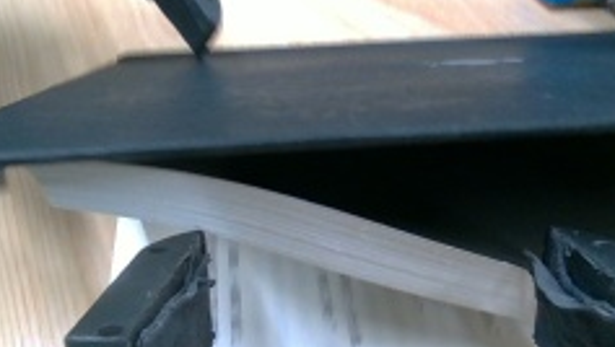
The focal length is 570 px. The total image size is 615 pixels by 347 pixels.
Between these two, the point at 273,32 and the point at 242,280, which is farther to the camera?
the point at 273,32

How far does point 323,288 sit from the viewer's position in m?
0.170

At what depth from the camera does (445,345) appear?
158 millimetres

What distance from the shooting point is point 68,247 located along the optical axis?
0.193 m

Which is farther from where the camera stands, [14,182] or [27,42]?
[27,42]

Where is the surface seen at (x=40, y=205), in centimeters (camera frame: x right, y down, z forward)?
(-9.6, 1.2, 20.7)

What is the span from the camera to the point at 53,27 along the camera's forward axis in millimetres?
287

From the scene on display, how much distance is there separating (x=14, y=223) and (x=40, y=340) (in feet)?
0.166

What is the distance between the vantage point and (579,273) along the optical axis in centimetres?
8.3

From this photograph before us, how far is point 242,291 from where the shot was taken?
0.559 feet

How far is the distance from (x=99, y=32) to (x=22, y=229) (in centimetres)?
12.1

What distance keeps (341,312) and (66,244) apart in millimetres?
98

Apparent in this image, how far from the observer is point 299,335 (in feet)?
0.528

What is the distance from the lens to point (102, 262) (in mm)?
188

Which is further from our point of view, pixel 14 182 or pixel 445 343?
pixel 14 182

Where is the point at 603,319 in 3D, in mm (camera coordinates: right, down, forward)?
(39, 19, 72)

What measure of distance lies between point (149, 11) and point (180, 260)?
24.0cm

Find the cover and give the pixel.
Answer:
[429,91]
